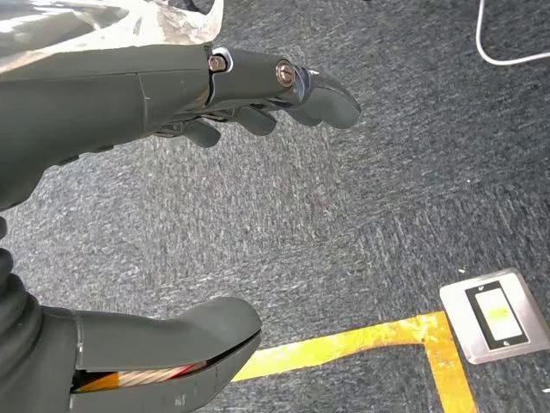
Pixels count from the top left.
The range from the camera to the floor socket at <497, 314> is 55.5 centimeters.
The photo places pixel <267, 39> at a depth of 93.5 centimeters.
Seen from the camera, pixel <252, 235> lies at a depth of 72.6 centimeters.
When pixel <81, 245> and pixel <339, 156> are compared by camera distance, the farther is pixel <81, 245>.
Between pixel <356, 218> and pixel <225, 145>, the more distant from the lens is pixel <225, 145>.
